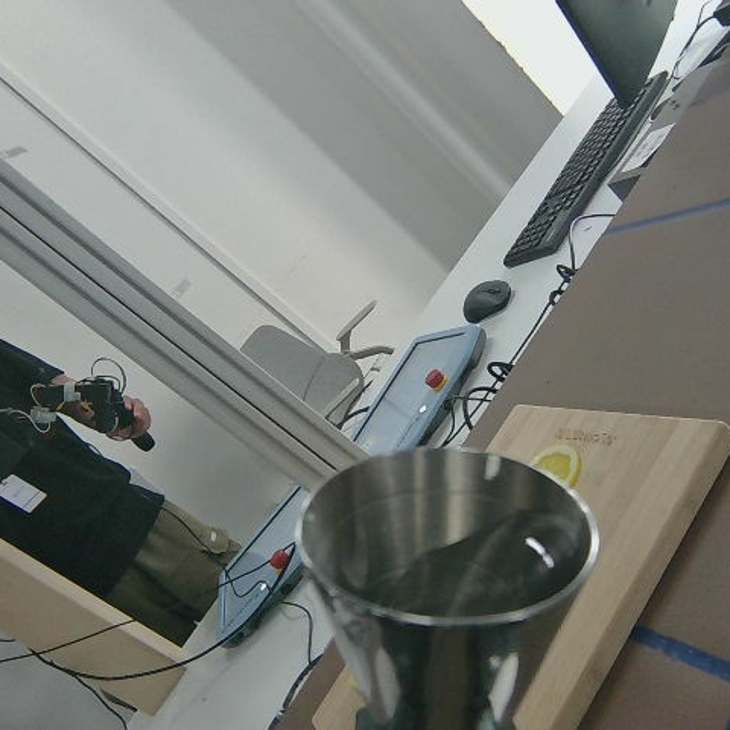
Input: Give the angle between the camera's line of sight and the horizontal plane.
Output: 17 deg
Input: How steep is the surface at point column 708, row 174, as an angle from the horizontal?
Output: 0 deg
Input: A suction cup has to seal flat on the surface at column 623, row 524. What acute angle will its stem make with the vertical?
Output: 1 deg
